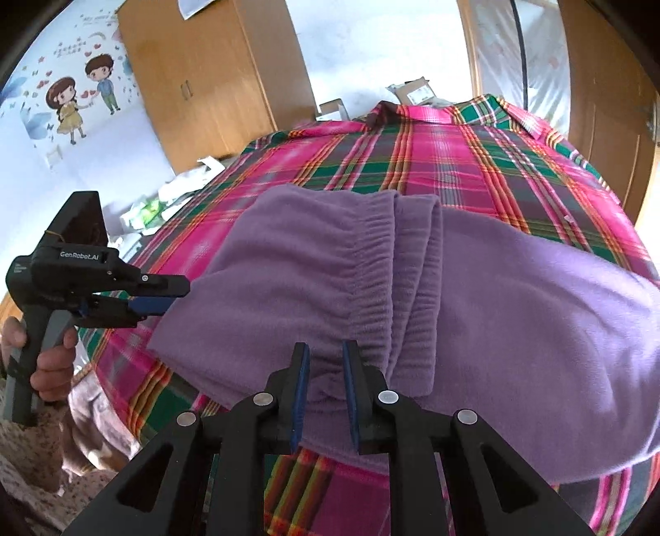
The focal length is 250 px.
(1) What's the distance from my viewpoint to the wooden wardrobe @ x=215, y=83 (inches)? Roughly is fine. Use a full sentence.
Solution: Along the camera's viewing axis, the wooden wardrobe @ x=215, y=83 is 32 inches out.
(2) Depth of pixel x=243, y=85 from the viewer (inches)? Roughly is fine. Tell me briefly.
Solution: The range from the camera to pixel x=243, y=85 is 32 inches.
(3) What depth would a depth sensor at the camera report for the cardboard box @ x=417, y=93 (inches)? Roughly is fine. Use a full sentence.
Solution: The estimated depth of the cardboard box @ x=417, y=93 from the camera is 38 inches.
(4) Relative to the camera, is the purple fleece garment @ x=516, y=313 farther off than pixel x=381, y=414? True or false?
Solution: True
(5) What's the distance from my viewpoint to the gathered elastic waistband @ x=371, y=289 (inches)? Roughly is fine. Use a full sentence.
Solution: The photo places the gathered elastic waistband @ x=371, y=289 at a depth of 5 inches.
